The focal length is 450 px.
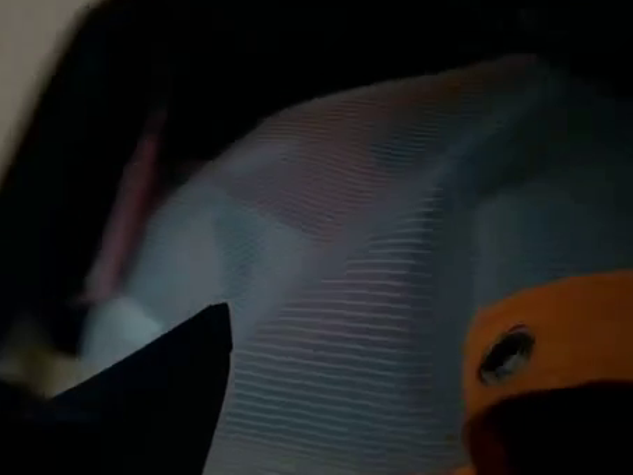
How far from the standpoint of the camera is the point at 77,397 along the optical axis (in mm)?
61

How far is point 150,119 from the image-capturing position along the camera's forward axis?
250 mm

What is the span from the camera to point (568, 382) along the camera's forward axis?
0.232 ft

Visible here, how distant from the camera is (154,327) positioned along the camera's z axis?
0.21m

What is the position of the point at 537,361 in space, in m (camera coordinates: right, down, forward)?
(0.038, 0.021, 0.078)

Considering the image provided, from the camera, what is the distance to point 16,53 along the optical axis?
1.030 feet

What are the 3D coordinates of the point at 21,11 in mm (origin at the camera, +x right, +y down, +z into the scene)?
(-214, -164, 320)

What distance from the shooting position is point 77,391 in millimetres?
60

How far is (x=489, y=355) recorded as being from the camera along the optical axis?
9.2cm

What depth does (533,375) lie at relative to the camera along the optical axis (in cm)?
7.9

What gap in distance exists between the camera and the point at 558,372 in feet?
0.24

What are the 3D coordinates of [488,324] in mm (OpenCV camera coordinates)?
(35, 18, 93)
